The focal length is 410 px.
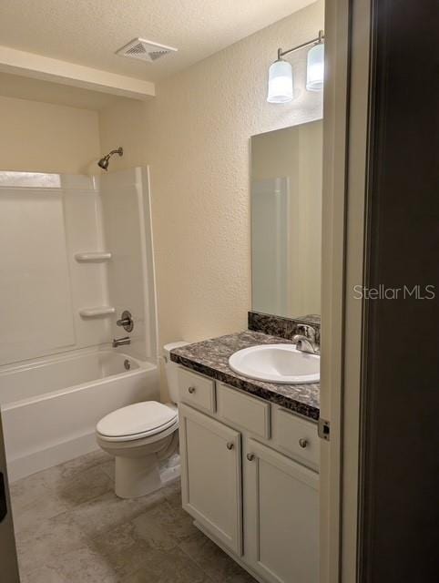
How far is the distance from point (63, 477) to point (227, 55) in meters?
2.59

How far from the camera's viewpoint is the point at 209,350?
186 cm

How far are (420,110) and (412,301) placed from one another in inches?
17.2

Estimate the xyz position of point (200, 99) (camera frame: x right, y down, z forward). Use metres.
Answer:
(-0.11, -1.10, 2.38)

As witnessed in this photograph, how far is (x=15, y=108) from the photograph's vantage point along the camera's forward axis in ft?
9.90

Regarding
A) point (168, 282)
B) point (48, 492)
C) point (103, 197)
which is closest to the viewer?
point (48, 492)

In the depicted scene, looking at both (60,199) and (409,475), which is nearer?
(409,475)

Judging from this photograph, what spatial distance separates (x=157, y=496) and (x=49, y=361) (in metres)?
1.49

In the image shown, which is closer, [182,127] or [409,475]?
[409,475]

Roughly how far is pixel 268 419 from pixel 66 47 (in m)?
2.09

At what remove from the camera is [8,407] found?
244 centimetres

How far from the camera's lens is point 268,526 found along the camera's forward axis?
1.51m

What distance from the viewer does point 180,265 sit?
2.71 m

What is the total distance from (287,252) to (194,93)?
1.15m

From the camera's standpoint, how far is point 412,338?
3.35ft

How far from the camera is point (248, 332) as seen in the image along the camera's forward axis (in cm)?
221

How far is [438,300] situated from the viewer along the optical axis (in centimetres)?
108

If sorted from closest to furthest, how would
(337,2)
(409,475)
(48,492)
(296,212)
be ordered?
(337,2) → (409,475) → (296,212) → (48,492)

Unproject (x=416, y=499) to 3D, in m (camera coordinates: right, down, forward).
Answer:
(0.55, 0.58, 1.14)

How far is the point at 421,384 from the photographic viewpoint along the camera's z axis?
1.07 metres

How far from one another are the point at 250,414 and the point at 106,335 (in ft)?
7.51

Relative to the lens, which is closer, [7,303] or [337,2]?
[337,2]

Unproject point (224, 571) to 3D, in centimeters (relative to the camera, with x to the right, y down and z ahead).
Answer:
(2, 120, 177)
